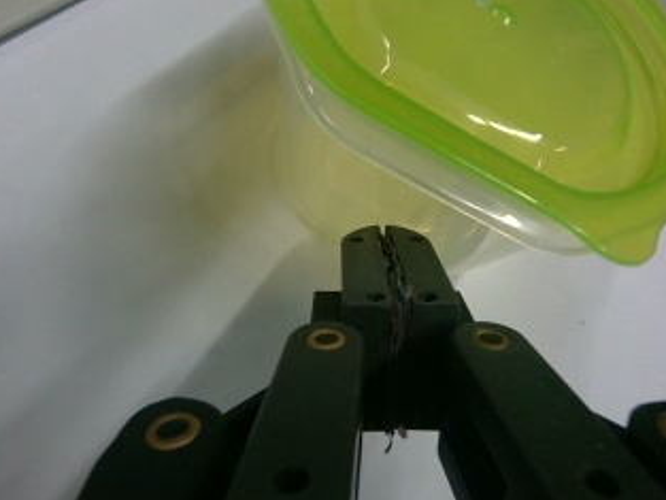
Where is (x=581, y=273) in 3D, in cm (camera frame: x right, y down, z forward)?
(8.2, 0.8, 15.0)

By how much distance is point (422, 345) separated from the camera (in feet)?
0.260

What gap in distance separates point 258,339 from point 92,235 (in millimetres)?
46

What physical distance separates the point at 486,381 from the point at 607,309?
0.356ft

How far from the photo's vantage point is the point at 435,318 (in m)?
0.078

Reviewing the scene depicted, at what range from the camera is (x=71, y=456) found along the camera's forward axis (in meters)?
0.088

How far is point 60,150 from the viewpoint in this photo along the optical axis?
0.381 feet

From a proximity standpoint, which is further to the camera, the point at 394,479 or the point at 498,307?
the point at 498,307

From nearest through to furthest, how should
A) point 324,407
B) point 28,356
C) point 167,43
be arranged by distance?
point 324,407 → point 28,356 → point 167,43

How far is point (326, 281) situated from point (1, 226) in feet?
0.251

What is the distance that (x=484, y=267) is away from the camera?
5.33 inches

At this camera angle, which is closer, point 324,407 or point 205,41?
point 324,407

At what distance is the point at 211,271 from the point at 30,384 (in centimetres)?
4.3

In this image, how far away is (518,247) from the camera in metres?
0.149

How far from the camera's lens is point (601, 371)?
5.32 inches

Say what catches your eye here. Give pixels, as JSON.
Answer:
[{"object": "yellow-green lid", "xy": [503, 92]}]

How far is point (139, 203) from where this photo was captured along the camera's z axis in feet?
0.381

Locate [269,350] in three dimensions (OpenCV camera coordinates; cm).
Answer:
(-1.5, 2.4, 10.9)
